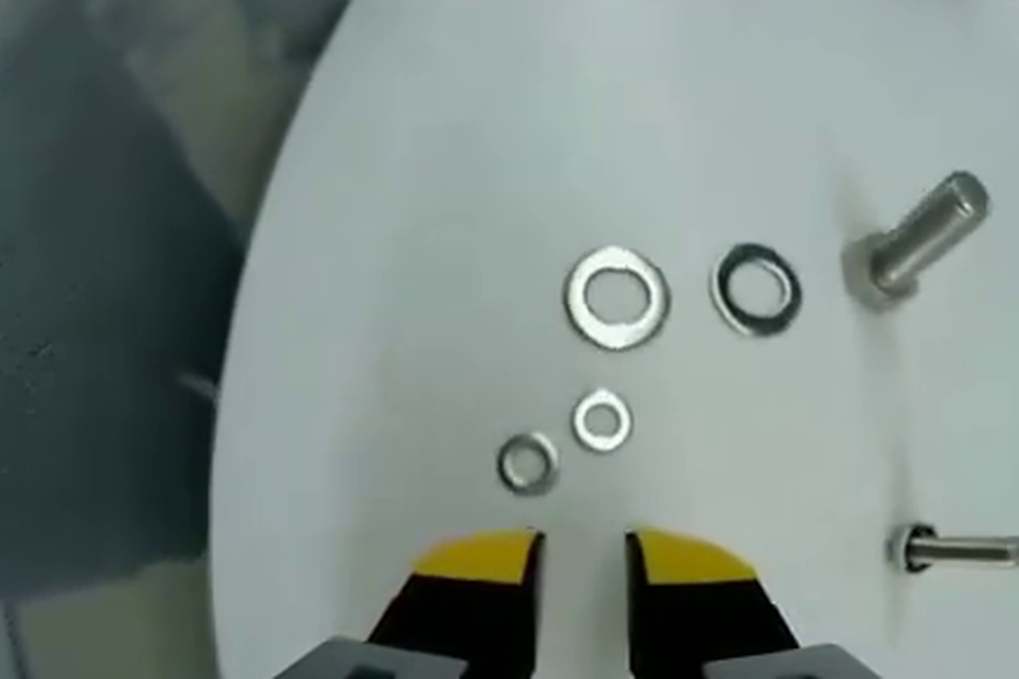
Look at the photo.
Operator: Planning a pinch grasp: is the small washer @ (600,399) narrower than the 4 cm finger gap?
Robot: Yes.
